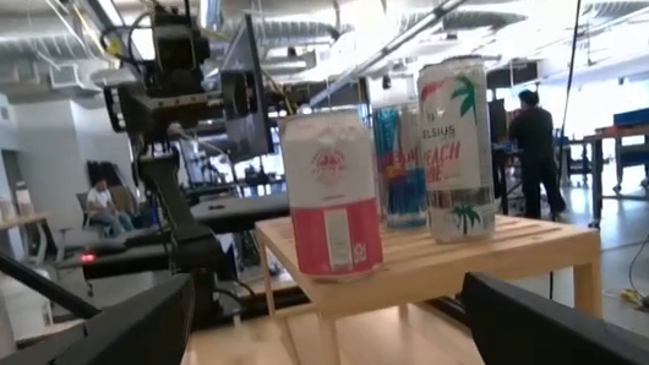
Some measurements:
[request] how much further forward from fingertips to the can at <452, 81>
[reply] About 25 centimetres.
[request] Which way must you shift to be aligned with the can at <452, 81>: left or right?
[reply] Right.
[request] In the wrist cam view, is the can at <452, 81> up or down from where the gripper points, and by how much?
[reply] Up: 5 centimetres.
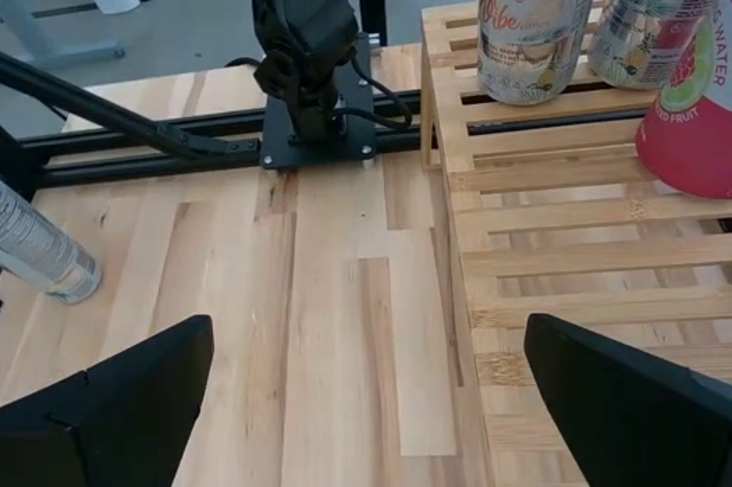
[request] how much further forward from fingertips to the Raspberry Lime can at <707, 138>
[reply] About 11 centimetres.
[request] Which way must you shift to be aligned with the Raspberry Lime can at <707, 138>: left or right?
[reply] Right.
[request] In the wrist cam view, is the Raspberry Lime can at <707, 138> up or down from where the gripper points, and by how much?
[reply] Up: 3 centimetres.
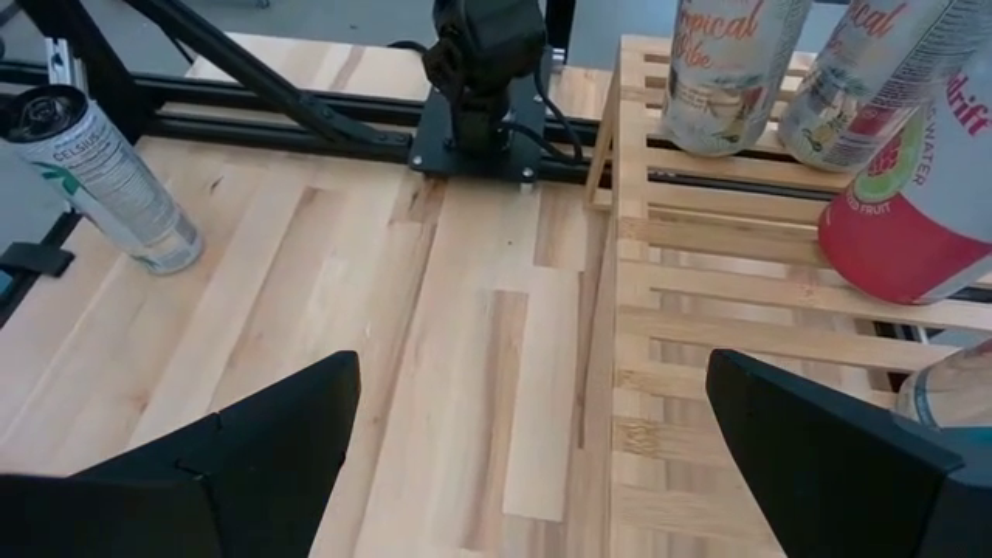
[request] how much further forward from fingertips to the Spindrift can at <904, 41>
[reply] About 15 centimetres.
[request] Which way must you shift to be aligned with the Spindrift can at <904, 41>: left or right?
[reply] Right.
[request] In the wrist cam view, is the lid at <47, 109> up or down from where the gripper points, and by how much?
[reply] Up: 5 centimetres.
